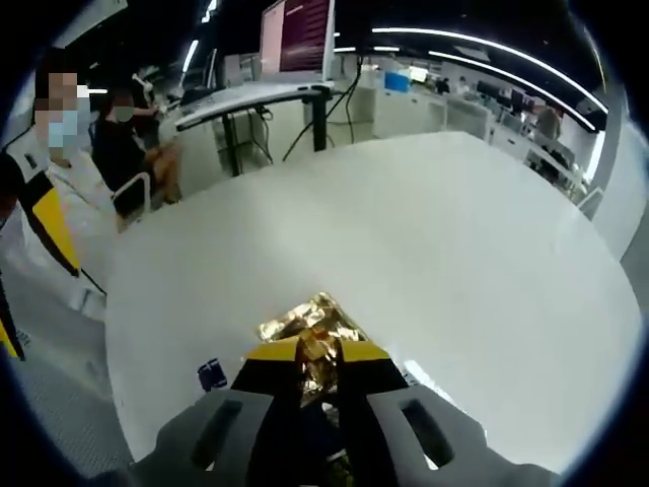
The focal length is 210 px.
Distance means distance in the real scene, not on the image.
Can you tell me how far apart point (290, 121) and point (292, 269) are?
183.9cm

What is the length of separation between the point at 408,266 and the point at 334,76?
347mm

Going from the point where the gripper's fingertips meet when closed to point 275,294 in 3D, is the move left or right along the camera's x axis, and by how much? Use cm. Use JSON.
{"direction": "left", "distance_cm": 4.9}

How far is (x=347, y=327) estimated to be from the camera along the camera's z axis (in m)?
0.150

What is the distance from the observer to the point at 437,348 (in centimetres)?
13.2

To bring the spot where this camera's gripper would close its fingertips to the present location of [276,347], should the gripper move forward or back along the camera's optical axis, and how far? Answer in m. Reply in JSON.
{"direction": "back", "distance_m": 0.035}

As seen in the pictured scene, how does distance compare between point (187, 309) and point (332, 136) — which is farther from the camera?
point (332, 136)

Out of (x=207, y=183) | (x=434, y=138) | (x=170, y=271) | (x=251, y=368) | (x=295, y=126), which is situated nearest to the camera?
(x=251, y=368)

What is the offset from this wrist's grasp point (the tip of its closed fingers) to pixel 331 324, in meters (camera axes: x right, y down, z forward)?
(-0.004, 0.004, 0.024)

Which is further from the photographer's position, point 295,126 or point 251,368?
point 295,126

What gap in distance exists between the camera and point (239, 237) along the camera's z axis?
8.62 inches

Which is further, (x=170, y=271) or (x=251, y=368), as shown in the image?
(x=170, y=271)

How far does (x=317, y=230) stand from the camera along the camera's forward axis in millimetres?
226

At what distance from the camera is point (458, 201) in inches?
10.77

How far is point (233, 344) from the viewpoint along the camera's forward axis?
0.454 ft

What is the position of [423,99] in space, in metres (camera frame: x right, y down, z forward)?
(1.093, -1.547, 1.723)

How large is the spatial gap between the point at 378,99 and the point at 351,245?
9.320ft

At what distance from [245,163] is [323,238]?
74.06 inches

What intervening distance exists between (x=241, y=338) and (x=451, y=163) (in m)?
0.485

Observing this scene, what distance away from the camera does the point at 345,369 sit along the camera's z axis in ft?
0.241

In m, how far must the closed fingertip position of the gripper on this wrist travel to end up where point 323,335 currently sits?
0.023

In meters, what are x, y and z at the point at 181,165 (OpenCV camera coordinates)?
(-1.071, -0.602, 1.310)

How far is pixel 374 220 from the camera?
0.777 ft

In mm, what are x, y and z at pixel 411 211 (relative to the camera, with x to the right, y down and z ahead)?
(113, -41, 250)

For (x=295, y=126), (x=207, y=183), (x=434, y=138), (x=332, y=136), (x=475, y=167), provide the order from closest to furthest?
(x=475, y=167), (x=434, y=138), (x=207, y=183), (x=295, y=126), (x=332, y=136)

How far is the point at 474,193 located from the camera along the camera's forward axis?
0.295m

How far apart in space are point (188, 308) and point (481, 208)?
0.398 m
